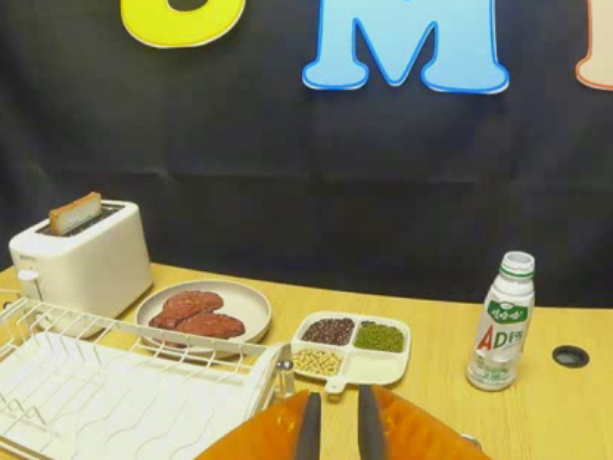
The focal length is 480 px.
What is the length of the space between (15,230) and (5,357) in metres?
0.598

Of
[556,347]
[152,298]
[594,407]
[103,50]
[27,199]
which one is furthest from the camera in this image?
[27,199]

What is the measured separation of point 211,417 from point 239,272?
493mm

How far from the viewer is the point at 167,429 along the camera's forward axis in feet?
1.519

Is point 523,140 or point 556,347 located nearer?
point 556,347

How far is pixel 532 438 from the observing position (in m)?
0.447

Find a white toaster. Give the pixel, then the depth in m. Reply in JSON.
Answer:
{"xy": [80, 260], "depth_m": 0.607}

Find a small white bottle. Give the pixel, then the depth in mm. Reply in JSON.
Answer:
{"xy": [500, 326], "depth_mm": 494}

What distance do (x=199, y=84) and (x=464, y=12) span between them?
0.493 metres

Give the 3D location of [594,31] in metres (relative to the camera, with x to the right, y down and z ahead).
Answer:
(0.480, -0.380, 0.642)

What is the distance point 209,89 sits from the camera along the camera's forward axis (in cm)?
83.8

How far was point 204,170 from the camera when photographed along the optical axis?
897mm

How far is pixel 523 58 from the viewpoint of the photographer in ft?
2.278

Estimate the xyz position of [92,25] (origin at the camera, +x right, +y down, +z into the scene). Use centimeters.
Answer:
(-45.2, -46.9, 84.2)

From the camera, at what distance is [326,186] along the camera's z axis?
2.802ft

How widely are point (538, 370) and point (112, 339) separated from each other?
0.587 meters

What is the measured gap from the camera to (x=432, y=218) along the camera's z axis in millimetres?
830

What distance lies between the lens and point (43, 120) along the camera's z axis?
942 mm

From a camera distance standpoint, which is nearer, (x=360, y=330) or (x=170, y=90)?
(x=360, y=330)

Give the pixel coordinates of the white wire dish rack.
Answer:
(83, 391)
